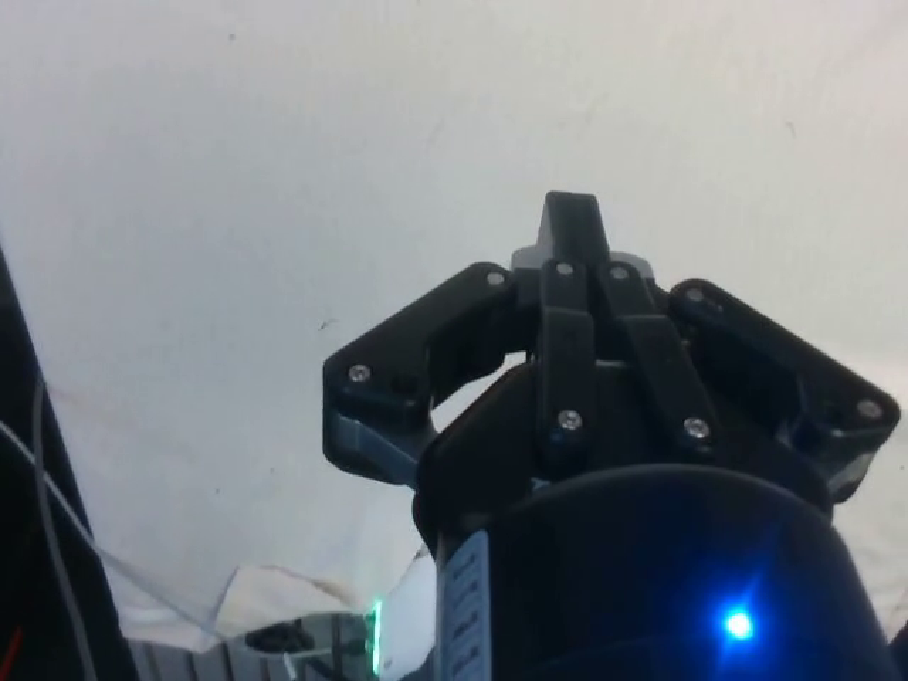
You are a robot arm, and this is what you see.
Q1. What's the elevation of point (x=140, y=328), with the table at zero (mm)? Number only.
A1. 0

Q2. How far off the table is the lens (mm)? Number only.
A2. 533

